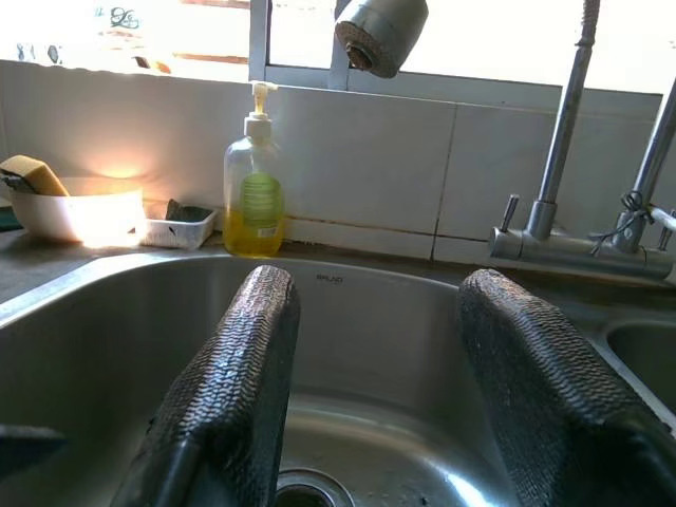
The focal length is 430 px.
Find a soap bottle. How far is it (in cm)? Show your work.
Position in the image: (252, 195)
Endpoints: (254, 81), (254, 255)
Apparent span = 255 − 81 = 174 px
Actual span ≈ 18.5 cm
Distance from the camera = focal length × actual span / apparent span = 430 × 18.5 / 174 = 45.7 cm
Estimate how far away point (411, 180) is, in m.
0.505
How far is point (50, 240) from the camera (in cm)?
46.2
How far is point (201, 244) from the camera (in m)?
0.489
